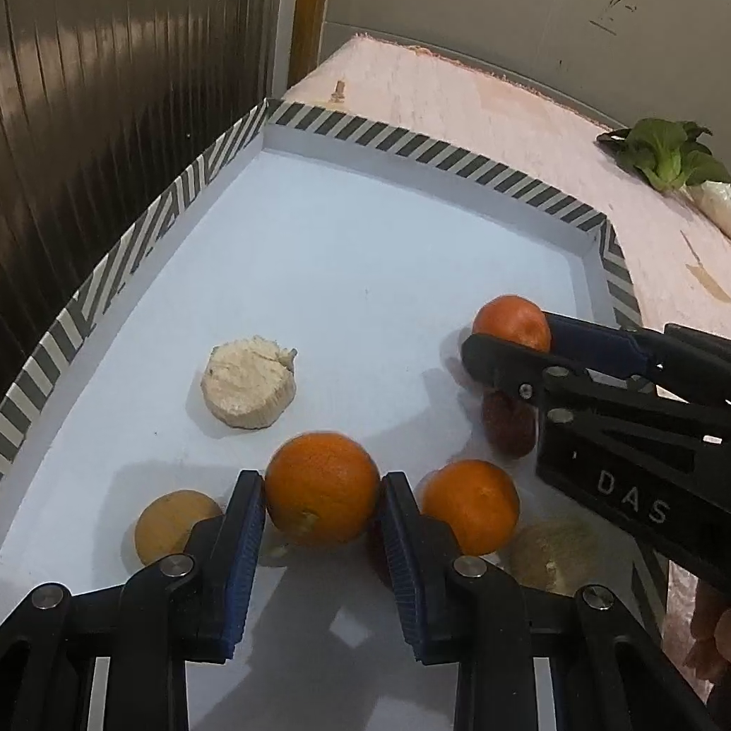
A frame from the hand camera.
Which side of the orange at column 323, row 481, right or left in the image, would need padding to protect it from a sideways knock against the round tan-yellow fruit at column 162, row 528? left
Pushing the orange at column 323, row 481 away from the round tan-yellow fruit at column 162, row 528: right or left, camera view? right
